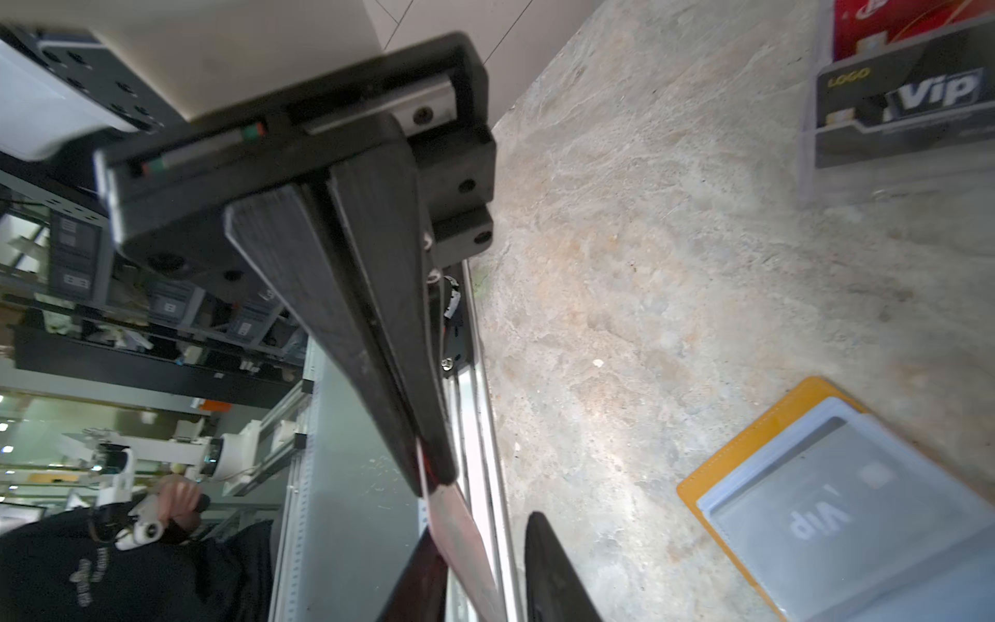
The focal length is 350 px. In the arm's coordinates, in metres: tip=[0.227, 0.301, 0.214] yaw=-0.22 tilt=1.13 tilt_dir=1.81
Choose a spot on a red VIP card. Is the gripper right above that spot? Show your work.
Red VIP card: pixel (872, 22)
Spot straight below the gripper: (479, 535)
Gap right in the picture ≈ 0.162 m
Gap up in the picture ≈ 0.227 m
Picture right, in the arm's axes = (cos(yaw), sin(yaw)) = (cos(-0.22), sin(-0.22)) = (0.976, -0.218)
Picture up, in the arm's axes = (-sin(yaw), cos(yaw)) = (0.218, 0.976)
Move = gap right × picture right + gap up × picture up = 0.162 × (0.976, -0.218) + 0.227 × (0.218, 0.976) = (0.208, 0.186) m
Goal = tip + move = (0.227, 0.301) + (0.208, 0.186) = (0.435, 0.487) m
Length of the move = √(0.208² + 0.186²) = 0.279 m
Lined up (within 0.02 m)? 0.279 ≥ 0.02, so no
